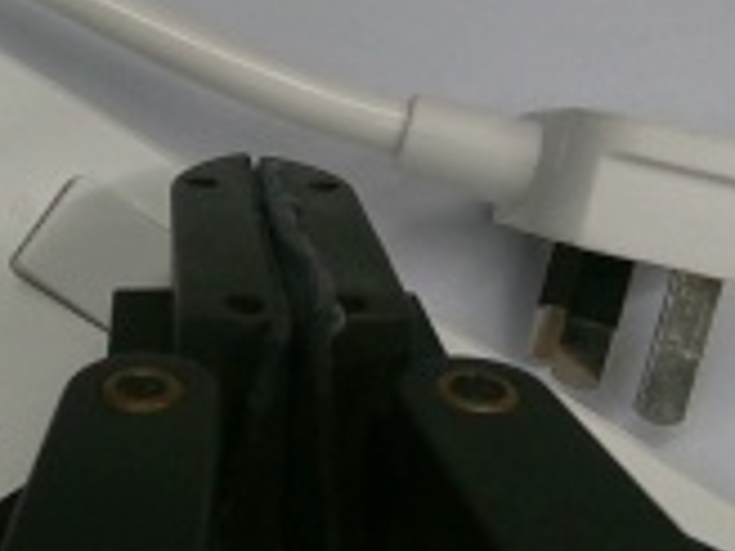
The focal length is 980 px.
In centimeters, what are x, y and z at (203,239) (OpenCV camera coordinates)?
(-1.5, -0.3, 8.8)

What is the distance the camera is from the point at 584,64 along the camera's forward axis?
164mm

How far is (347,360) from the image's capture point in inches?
3.13

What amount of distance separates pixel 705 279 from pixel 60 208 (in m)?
0.085

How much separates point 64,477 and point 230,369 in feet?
0.066

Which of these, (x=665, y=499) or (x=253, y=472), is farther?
(x=665, y=499)

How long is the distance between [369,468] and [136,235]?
0.045 metres

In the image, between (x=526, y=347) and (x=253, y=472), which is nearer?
(x=253, y=472)

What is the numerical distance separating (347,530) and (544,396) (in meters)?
0.019

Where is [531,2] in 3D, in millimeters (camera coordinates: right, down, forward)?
(26, -45, 165)

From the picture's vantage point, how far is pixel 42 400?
0.340 ft

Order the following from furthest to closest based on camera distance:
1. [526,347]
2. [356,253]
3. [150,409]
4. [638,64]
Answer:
1. [638,64]
2. [526,347]
3. [356,253]
4. [150,409]

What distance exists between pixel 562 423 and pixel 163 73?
94 millimetres

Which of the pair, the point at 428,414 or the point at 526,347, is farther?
the point at 526,347

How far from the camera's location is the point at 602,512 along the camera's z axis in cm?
6.5

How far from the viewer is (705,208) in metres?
0.121

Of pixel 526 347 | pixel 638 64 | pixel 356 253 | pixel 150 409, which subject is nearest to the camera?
pixel 150 409

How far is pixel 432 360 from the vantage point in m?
0.080

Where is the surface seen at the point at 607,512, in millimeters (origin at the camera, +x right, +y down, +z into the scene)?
(15, 15, 65)

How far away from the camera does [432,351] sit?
85 mm

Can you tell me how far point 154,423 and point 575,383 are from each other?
7.6cm

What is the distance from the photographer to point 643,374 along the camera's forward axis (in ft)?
0.461

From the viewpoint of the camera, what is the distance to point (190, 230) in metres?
0.090
